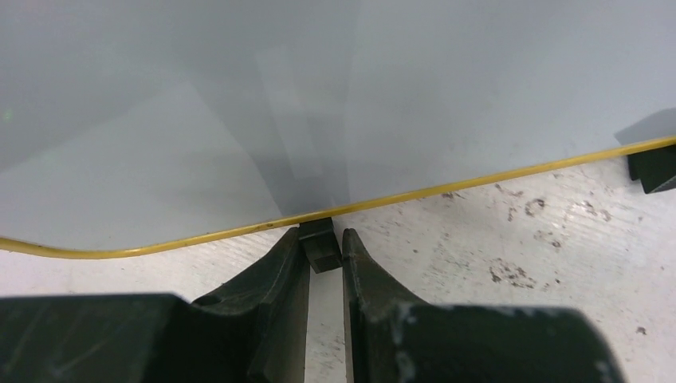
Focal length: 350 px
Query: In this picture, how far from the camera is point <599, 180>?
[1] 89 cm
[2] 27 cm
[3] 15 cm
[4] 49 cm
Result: 3
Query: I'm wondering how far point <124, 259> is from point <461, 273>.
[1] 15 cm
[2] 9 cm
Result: 1
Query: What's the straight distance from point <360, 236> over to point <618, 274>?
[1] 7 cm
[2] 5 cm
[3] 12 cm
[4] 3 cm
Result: 3
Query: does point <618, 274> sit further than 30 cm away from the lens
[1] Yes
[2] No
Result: 2
